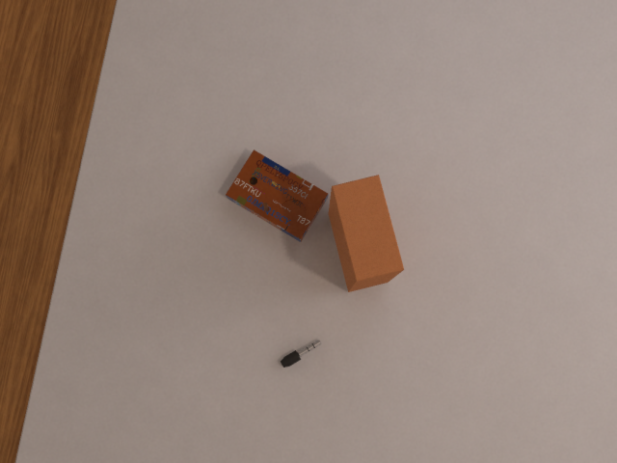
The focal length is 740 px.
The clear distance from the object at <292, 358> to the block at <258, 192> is 12cm.
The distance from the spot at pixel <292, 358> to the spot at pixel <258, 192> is 20cm.
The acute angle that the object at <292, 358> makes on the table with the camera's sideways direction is 30°.
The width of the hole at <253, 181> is 1cm.
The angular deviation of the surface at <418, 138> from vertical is 90°.
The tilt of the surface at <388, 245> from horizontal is 0°.
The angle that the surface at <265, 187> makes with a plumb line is 90°.
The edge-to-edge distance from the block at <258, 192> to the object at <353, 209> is 1cm.
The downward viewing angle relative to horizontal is 82°.
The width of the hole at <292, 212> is 3cm.
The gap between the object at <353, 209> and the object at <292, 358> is 7cm.
